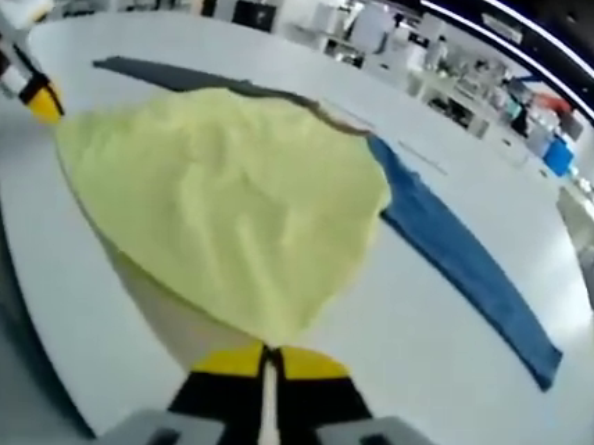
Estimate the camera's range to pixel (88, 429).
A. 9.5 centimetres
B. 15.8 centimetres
A. 9.5 centimetres
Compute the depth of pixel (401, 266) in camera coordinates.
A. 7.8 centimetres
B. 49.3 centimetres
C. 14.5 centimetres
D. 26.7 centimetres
D. 26.7 centimetres
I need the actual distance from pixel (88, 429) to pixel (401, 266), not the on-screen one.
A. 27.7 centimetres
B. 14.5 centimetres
A. 27.7 centimetres
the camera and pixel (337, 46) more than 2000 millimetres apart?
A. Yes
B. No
A. Yes
